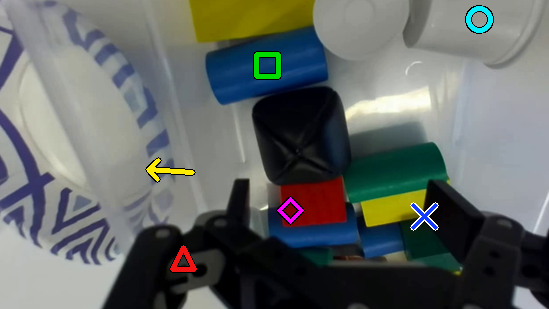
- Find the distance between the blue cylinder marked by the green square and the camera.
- 163 millimeters
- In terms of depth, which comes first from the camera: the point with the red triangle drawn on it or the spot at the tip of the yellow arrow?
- the point with the red triangle drawn on it
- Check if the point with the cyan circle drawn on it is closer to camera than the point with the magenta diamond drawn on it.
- yes
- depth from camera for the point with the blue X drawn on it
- 160 millimeters
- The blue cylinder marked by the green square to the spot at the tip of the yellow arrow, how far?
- 77 millimeters
